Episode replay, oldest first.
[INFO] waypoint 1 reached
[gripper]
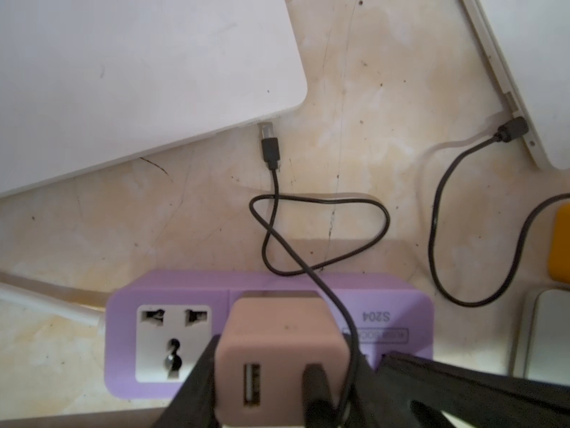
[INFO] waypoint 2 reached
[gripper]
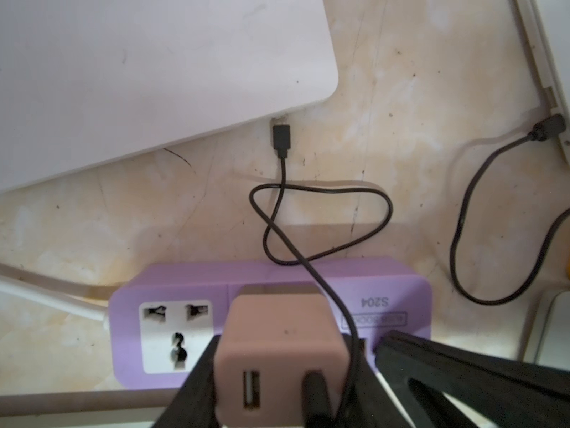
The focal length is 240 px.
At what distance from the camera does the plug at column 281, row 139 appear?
about 13.0 centimeters
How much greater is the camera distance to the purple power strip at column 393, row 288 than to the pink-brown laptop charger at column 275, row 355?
about 5.1 centimeters
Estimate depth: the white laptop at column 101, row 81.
about 11.3 centimeters
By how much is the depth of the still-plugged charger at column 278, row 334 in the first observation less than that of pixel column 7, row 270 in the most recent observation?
5.5 centimeters
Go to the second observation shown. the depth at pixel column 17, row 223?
about 12.9 centimeters
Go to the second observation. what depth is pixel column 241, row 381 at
about 7.0 centimeters
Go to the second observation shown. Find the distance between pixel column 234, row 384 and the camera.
about 7.0 centimeters
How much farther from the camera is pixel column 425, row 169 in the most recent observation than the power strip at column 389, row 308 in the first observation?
2.9 centimeters
